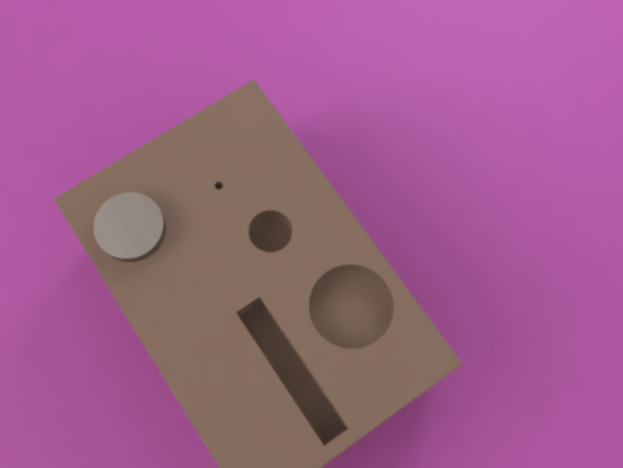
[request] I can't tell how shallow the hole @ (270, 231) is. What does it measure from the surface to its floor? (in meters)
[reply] 0.015
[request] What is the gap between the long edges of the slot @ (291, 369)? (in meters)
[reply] 0.013
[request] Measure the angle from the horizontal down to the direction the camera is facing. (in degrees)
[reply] 74
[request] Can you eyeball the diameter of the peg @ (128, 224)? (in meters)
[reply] 0.033
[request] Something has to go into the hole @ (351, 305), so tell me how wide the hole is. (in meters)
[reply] 0.040
